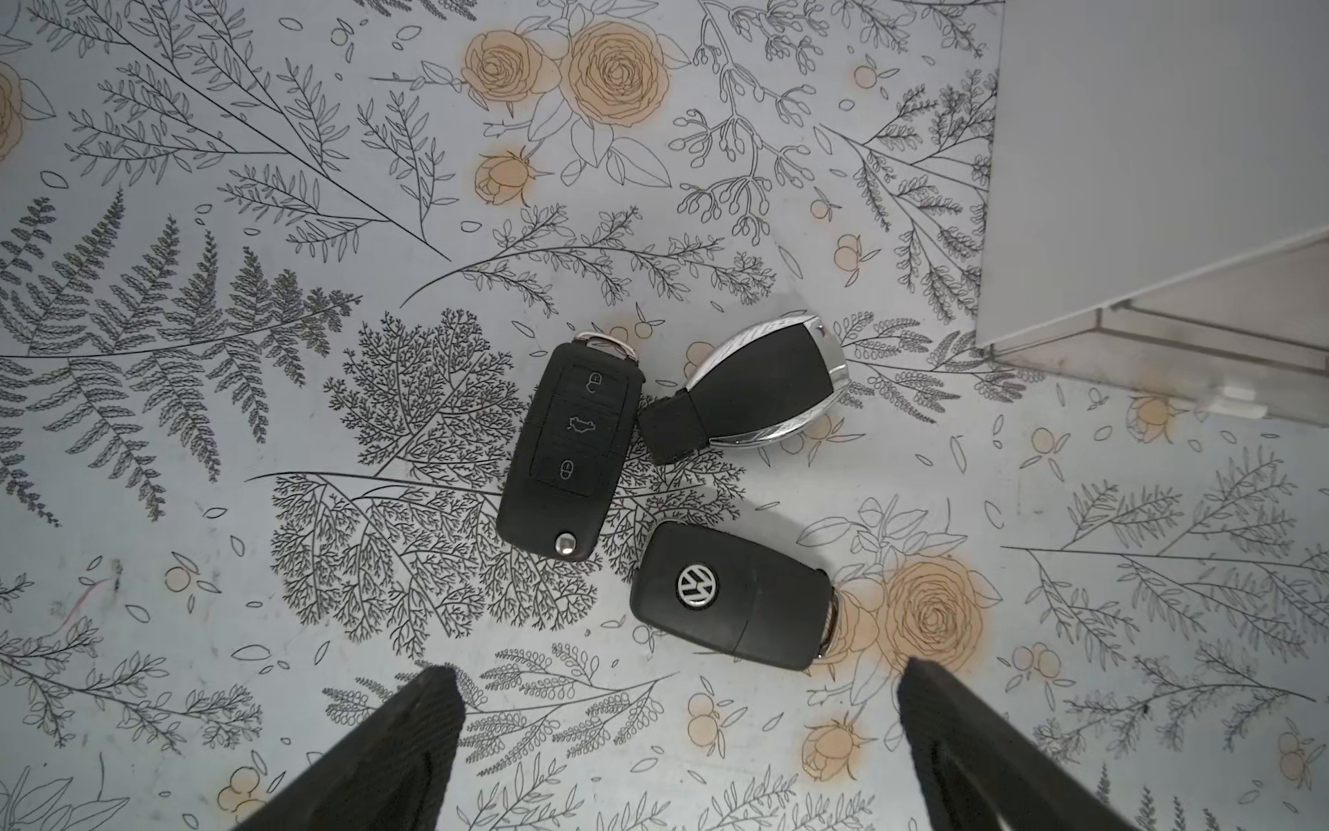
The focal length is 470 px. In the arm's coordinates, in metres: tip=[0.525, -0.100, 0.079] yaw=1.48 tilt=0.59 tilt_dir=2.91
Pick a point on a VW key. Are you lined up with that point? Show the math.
VW key: at (731, 594)
Where the gripper would land: (657, 612)
Error right in the image ≈ 0.023 m
Error up in the image ≈ 0.004 m
Image right, in the arm's axes = (cos(yaw), sin(yaw)) = (cos(1.48), sin(1.48)) = (0.091, 0.996)
Image up, in the arm's axes = (-sin(yaw), cos(yaw)) = (-0.996, 0.091)
Move = error right × image right + error up × image up = 0.023 × (0.091, 0.996) + 0.004 × (-0.996, 0.091) = (-0.002, 0.023) m
Target = tip + move = (0.525, -0.100) + (-0.002, 0.023) = (0.523, -0.077) m
Length of the move = √((-0.002)² + 0.023²) = 0.023 m
Lined up (within 0.02 m)? 0.023 ≥ 0.02, so no
